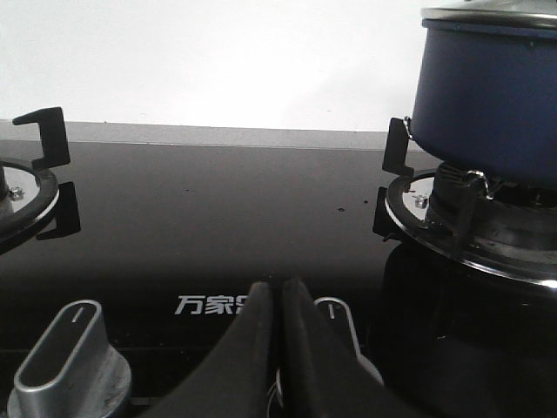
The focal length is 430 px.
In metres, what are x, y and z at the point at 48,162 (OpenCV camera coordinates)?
(-0.191, -0.024, 0.358)

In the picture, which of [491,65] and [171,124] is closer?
[491,65]

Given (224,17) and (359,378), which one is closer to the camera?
(359,378)

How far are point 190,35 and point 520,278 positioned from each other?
1.380ft

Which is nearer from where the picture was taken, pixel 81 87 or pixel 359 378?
pixel 359 378

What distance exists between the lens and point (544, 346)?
21.8 centimetres

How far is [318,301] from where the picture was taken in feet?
0.610

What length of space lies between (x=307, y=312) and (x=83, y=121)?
0.519 meters

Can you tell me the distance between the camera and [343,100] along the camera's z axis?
549mm

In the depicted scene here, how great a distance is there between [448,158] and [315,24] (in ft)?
0.990

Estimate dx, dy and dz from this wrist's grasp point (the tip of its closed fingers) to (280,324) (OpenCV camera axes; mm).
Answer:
(1, -1, -14)

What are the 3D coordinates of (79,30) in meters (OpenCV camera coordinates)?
(-0.226, -0.182, 0.492)

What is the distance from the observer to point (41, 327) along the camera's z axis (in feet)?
0.693

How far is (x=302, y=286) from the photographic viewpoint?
4.27 inches

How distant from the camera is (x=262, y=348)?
0.080 meters

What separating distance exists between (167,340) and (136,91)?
391 millimetres

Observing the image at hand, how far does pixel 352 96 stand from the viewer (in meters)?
0.548

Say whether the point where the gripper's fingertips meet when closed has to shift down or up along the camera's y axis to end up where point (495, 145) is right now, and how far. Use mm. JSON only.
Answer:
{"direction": "up", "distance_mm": 59}

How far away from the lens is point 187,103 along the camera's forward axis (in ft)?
1.759

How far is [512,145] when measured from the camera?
0.241m

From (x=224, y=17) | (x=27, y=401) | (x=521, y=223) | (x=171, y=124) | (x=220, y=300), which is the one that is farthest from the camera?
(x=171, y=124)

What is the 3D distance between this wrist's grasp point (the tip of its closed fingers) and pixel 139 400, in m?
0.097

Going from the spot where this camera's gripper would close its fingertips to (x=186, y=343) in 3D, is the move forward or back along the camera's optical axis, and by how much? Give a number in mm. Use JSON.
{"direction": "forward", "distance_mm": 89}

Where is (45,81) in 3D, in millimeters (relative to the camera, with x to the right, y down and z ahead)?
(-276, -130, 512)

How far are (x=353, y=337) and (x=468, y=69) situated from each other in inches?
6.83

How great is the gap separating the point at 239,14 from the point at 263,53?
0.166 feet

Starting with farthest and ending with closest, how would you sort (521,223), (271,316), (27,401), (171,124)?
1. (171,124)
2. (521,223)
3. (27,401)
4. (271,316)
